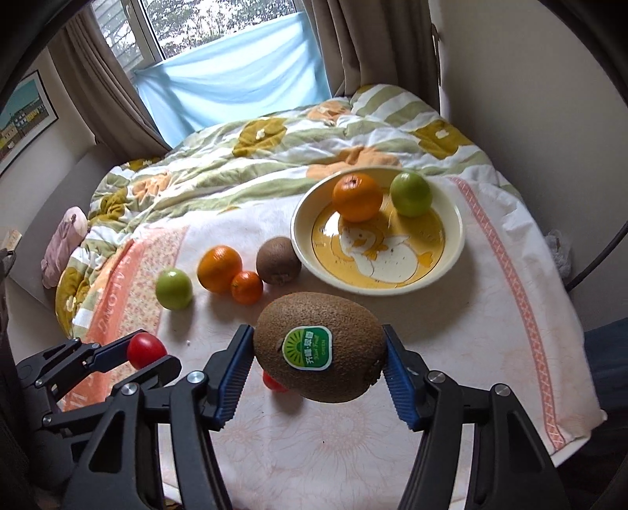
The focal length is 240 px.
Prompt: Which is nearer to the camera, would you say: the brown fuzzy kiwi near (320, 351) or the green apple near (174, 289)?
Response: The brown fuzzy kiwi

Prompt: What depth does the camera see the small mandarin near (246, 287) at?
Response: About 24.7 cm

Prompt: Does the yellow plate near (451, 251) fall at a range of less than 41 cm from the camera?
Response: Yes

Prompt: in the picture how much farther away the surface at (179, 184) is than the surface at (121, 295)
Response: About 52.1 cm

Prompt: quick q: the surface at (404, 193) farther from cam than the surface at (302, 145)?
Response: No

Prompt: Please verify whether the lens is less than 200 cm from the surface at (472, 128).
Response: Yes

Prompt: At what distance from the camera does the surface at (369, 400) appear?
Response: About 18.5 cm

